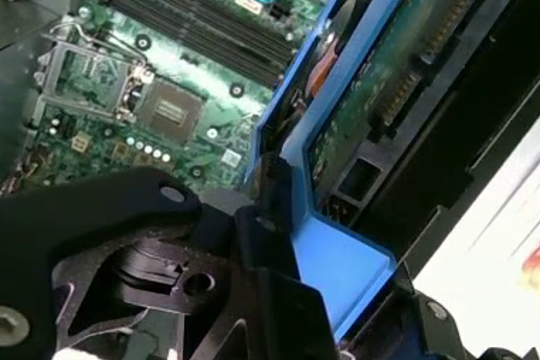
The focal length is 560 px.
required jaw opening for the processor chip at pixel (167, 111) = 4.2cm
camera depth of the processor chip at pixel (167, 111) = 42.6cm
